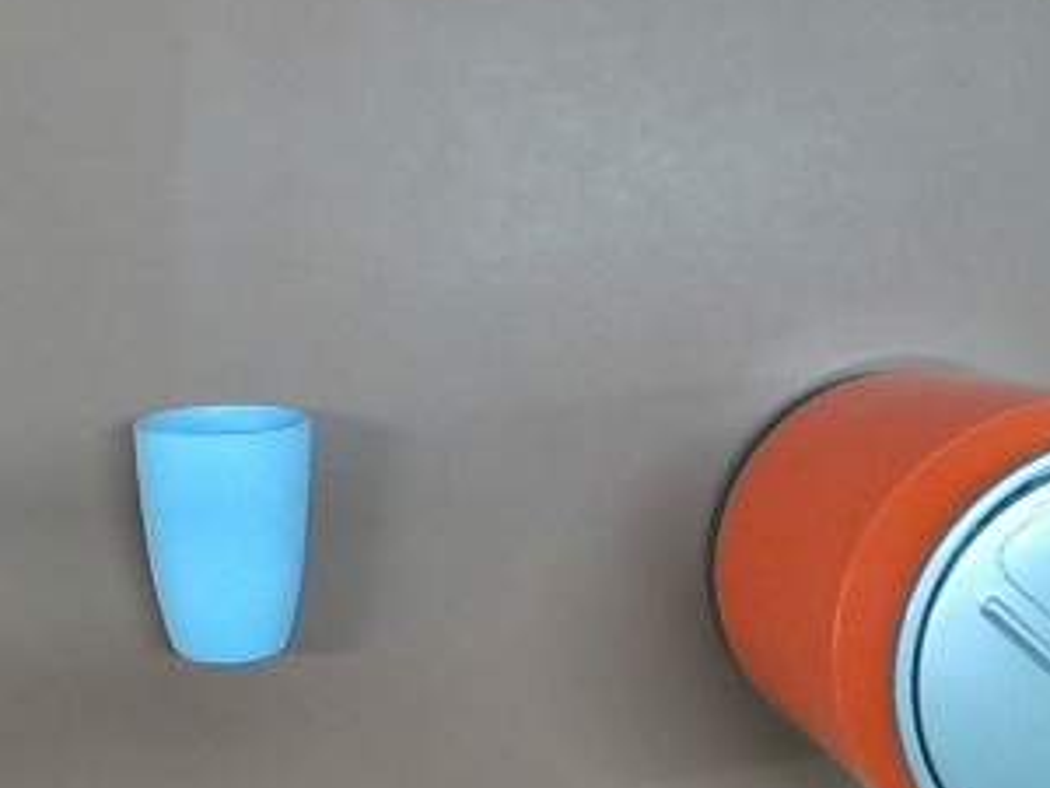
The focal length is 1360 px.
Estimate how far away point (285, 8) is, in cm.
61.7
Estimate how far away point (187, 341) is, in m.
0.636
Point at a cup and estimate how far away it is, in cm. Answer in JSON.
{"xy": [225, 537], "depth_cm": 57.5}
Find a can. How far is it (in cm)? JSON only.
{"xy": [1041, 625], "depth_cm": 44.9}
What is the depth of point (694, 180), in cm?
62.7
